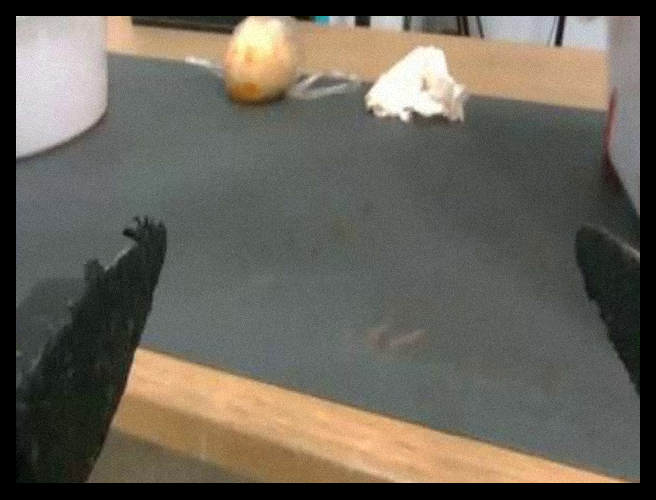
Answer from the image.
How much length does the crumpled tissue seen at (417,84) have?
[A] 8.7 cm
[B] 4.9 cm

A

